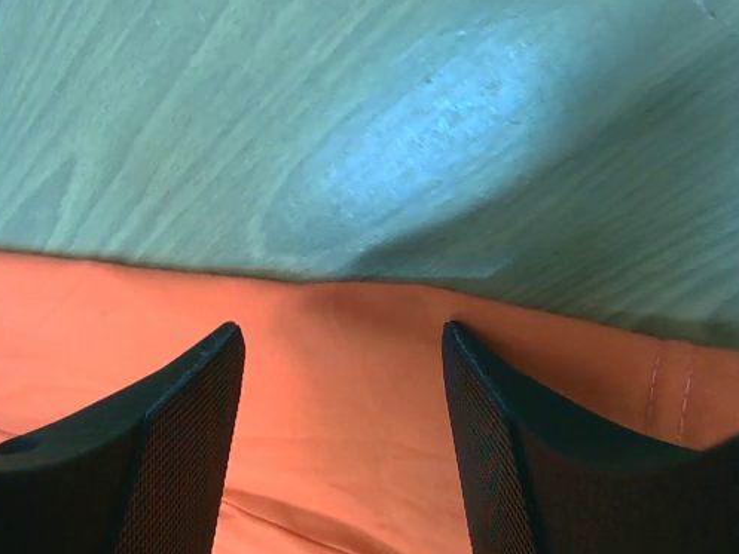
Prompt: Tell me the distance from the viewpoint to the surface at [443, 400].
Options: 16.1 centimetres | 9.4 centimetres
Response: 16.1 centimetres

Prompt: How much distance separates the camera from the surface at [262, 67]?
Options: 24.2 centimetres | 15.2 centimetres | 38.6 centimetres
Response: 15.2 centimetres

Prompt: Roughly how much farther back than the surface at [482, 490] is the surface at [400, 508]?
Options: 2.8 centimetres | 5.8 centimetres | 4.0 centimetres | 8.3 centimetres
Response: 8.3 centimetres

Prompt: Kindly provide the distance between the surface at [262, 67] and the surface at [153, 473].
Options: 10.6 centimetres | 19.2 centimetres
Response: 10.6 centimetres

